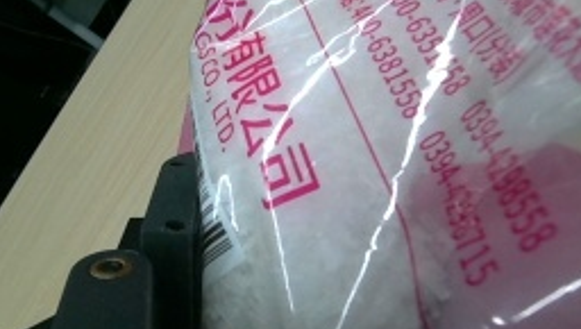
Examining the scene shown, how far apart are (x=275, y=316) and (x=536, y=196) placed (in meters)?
0.043

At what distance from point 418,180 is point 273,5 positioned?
0.055 m

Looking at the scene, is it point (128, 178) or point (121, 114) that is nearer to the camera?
point (128, 178)

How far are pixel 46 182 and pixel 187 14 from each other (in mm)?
204

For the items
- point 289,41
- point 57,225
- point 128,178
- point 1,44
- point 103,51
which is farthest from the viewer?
point 1,44

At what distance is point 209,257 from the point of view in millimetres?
86

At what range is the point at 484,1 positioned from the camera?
90 mm

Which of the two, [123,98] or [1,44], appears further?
[1,44]

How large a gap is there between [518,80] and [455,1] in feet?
0.069

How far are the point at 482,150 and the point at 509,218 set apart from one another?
11 mm

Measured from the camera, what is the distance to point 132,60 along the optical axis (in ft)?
1.466

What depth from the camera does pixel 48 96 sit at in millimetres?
1468

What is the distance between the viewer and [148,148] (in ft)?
1.201

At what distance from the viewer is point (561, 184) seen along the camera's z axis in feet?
0.238

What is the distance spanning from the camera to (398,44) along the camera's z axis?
9.3cm

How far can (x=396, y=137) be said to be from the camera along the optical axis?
0.085 m

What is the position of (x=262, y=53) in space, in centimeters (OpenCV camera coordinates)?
(-0.6, -2.3, 10.4)

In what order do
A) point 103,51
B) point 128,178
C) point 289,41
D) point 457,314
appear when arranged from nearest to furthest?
point 457,314, point 289,41, point 128,178, point 103,51

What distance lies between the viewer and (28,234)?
42.3 centimetres

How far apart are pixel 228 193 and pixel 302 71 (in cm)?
2.8

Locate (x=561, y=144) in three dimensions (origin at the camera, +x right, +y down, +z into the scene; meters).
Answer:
(0.038, -0.003, 0.074)

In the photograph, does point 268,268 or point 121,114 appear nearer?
point 268,268

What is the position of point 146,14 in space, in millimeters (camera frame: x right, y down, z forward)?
(-139, -144, 471)
